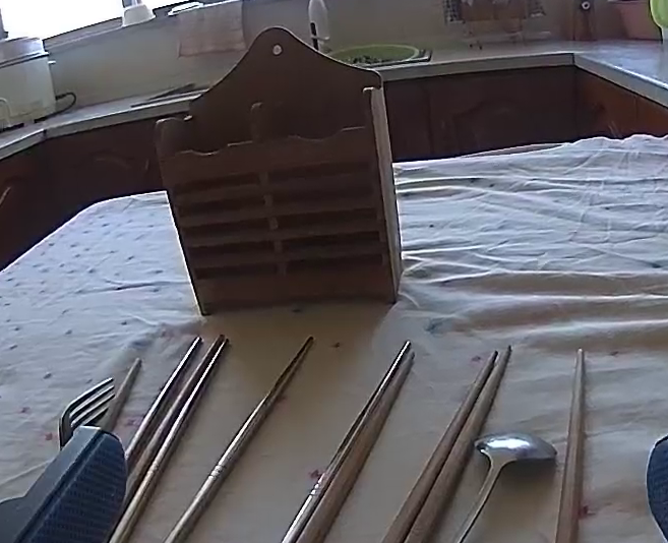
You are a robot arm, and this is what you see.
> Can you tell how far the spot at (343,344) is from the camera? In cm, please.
about 36.9 cm
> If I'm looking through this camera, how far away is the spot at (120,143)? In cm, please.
about 158.3 cm
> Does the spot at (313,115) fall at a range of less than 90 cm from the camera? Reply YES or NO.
YES
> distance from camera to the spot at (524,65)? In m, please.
about 1.349 m
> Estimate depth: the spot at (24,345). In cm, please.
about 42.9 cm
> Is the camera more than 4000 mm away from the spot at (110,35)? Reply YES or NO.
NO
